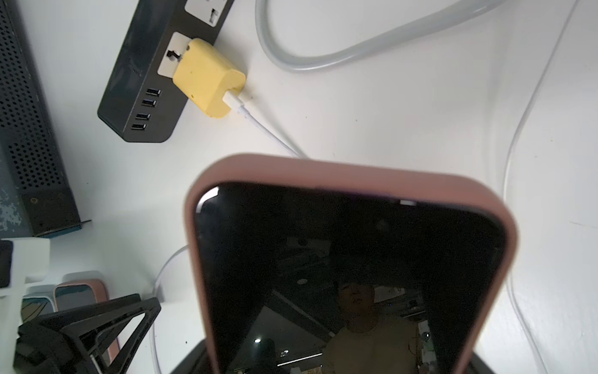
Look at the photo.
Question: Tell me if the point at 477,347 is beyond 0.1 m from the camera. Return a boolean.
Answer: true

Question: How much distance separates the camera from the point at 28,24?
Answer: about 0.360 m

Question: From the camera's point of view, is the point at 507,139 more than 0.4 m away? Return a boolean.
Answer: false

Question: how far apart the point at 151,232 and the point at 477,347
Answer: about 0.315 m

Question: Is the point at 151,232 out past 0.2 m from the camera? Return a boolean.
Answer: true

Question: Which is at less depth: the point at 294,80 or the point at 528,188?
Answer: the point at 528,188

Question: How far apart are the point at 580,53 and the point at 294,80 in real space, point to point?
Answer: about 0.193 m

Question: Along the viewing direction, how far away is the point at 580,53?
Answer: about 0.159 m

